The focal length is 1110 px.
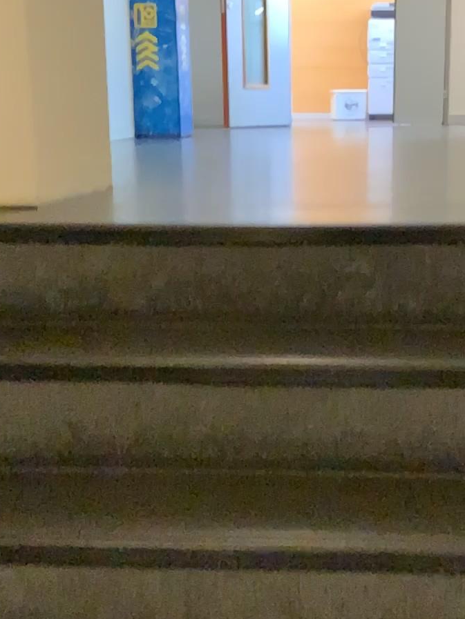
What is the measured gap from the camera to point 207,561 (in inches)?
54.7

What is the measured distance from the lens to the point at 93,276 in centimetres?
190

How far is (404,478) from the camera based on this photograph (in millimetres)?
1524

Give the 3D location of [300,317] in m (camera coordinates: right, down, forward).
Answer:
(0.11, 0.01, 1.81)

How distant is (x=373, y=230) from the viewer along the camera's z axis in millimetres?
1813

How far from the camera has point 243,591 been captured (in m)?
1.38

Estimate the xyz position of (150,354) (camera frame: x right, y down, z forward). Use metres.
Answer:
(-0.12, 0.07, 1.68)

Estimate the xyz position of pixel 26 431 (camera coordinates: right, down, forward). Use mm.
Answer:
(-306, 183, 1665)

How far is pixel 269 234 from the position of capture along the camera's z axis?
184 cm

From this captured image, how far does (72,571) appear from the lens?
141 centimetres

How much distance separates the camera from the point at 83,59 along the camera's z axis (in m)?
2.49

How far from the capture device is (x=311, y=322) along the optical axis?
5.93ft
